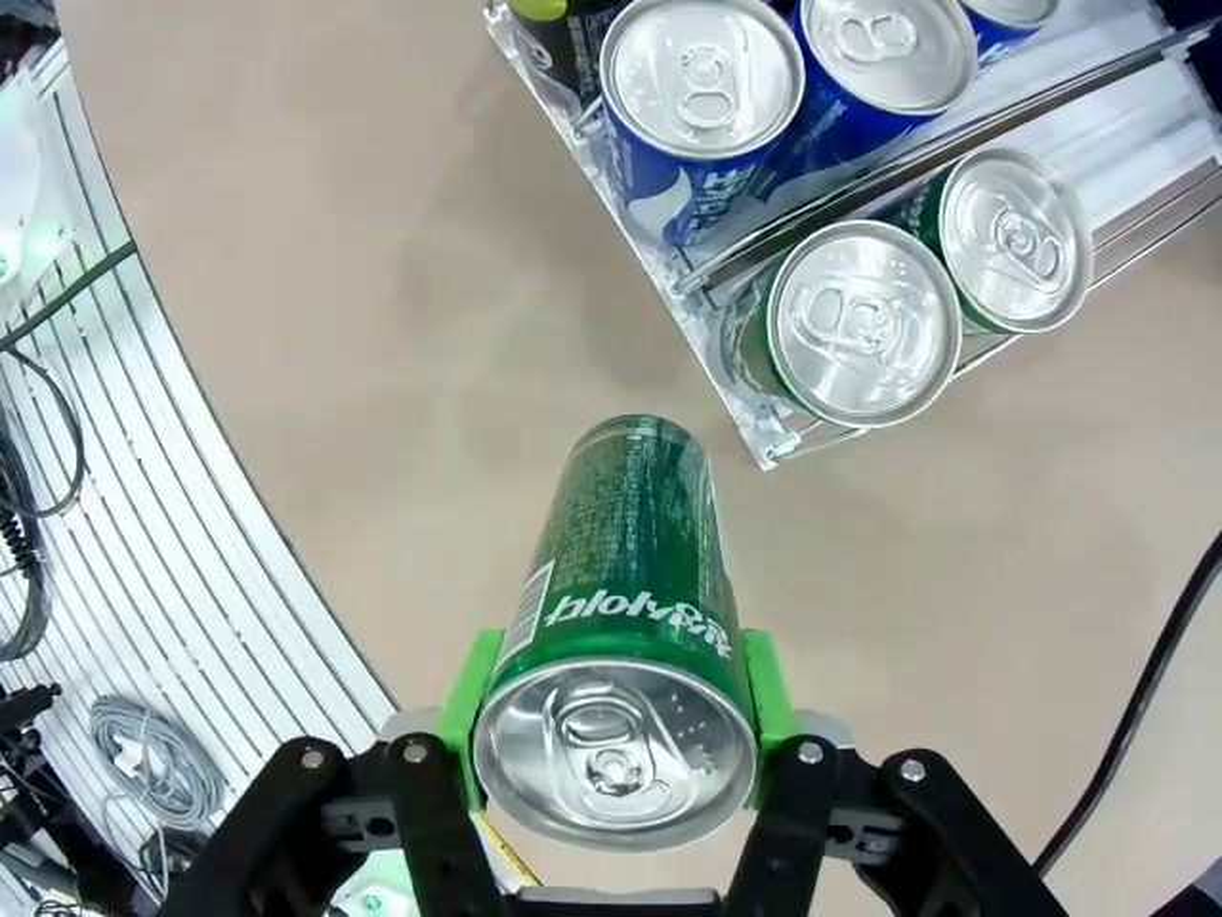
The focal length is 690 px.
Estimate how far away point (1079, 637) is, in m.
0.315
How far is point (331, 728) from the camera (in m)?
0.485
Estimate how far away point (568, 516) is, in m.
0.157
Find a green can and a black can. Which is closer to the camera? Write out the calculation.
Green can: at (613, 744), depth ≈ 10.7 cm
Black can: at (558, 33), depth ≈ 19.0 cm
Depths: 10.7 < 19.0
Closer: green can
